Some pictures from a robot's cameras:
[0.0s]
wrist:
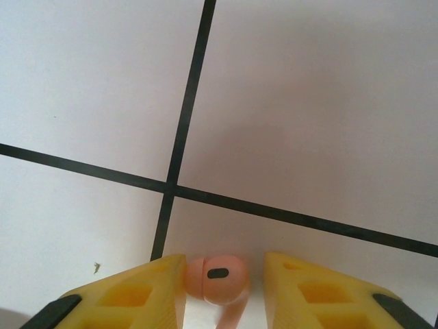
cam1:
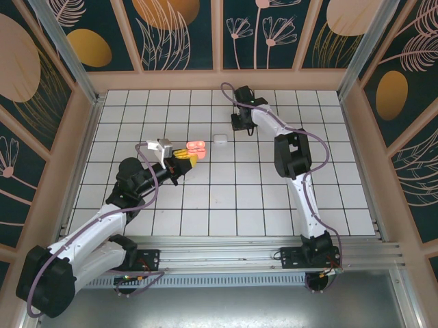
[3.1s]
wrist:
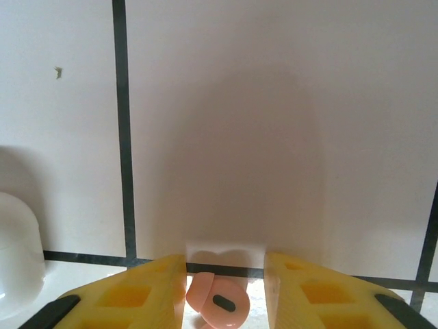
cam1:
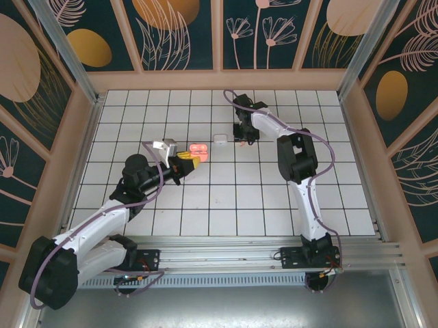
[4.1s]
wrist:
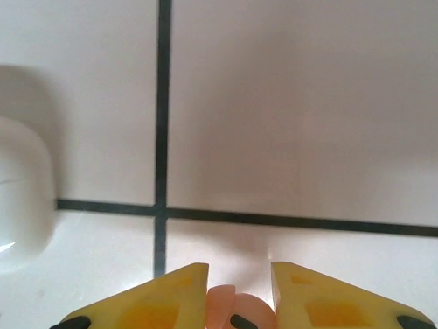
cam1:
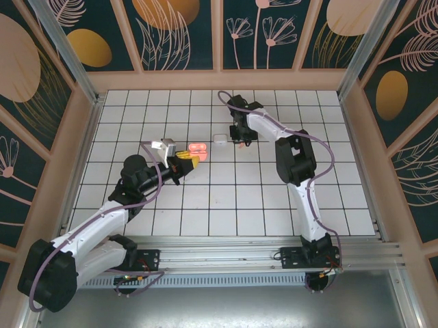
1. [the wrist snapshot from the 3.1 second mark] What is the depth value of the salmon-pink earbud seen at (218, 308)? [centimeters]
8.9 cm
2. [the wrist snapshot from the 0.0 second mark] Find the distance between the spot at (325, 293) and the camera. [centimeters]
7.1 cm
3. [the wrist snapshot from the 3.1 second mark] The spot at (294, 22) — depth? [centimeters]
7.5 cm
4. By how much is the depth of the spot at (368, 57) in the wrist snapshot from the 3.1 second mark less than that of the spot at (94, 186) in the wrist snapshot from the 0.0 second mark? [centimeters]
2.3 cm
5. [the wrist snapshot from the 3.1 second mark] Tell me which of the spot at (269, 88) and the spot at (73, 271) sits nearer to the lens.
the spot at (269, 88)
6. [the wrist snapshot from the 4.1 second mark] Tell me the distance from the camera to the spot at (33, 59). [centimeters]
9.8 cm
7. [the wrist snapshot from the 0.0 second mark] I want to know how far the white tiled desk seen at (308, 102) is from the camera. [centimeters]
9.1 cm
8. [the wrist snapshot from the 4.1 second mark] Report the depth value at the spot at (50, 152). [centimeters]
10.5 cm
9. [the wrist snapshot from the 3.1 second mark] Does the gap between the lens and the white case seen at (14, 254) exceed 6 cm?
yes
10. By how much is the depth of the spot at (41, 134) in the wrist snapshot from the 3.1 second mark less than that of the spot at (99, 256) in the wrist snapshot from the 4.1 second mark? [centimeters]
2.4 cm
